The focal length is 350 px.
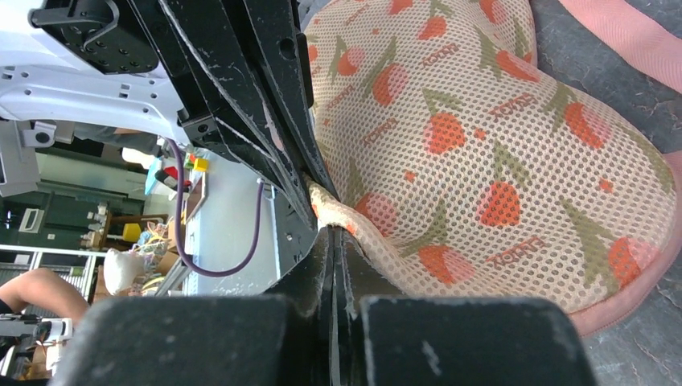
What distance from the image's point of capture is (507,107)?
0.164 metres

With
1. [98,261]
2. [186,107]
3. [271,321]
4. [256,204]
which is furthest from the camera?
[98,261]

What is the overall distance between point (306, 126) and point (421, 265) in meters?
0.079

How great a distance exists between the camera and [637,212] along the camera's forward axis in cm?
13.7

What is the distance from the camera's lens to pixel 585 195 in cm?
14.5

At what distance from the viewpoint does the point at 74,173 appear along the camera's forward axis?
15.558ft

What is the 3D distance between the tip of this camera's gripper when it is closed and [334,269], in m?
0.053

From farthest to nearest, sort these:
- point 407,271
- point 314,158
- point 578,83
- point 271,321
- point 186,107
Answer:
point 578,83 → point 186,107 → point 314,158 → point 407,271 → point 271,321

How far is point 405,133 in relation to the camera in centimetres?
17.5

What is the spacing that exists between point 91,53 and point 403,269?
0.266 metres

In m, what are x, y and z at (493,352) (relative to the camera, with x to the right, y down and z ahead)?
(0.014, 0.014, 0.031)

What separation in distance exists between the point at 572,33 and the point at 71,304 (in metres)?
1.204

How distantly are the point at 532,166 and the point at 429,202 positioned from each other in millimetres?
47

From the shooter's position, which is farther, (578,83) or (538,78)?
(578,83)

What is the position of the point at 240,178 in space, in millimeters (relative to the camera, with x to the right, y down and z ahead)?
(-186, -29, 653)

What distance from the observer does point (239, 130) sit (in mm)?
179

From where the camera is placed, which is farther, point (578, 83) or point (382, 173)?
point (578, 83)

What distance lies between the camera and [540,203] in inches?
5.80

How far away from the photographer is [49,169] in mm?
4598

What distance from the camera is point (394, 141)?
0.176 m

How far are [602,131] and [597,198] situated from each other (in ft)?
0.113

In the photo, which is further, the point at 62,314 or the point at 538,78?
the point at 62,314

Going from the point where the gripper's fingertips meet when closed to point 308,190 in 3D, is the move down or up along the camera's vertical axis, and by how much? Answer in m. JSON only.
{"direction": "up", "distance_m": 0.018}

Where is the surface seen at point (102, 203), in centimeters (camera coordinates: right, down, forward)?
(-333.5, 12.4, 485.9)

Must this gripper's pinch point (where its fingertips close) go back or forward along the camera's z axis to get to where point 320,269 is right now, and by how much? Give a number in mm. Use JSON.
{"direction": "back", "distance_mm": 55}

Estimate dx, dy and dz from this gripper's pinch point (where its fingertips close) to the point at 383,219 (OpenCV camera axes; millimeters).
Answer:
(22, -5, 14)
